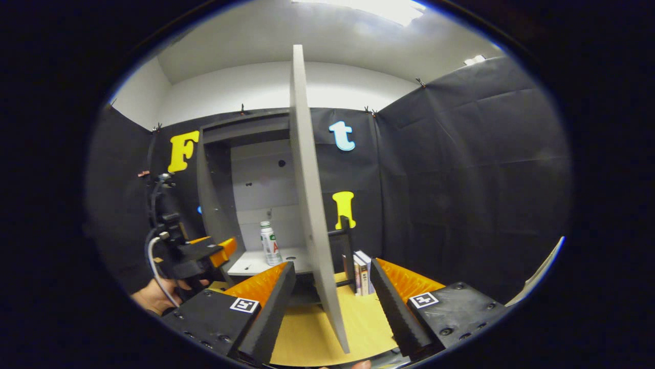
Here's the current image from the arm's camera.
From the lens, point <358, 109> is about 5 ft away.
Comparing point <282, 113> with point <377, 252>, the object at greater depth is point <377, 252>.
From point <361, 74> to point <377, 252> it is 7 ft.
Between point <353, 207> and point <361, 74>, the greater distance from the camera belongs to point <361, 74>.
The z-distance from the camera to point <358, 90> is 5 ft.
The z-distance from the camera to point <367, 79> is 5 ft.
